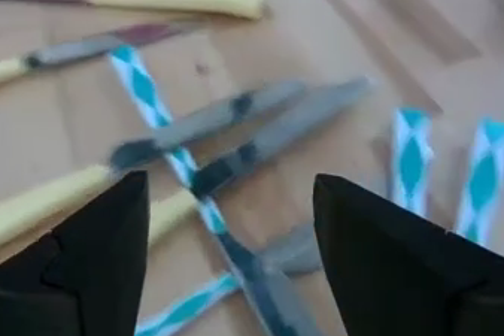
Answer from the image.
the teal-and-white patterned handle seen at x=491, y=148 depth from viewpoint (mm) ... 203
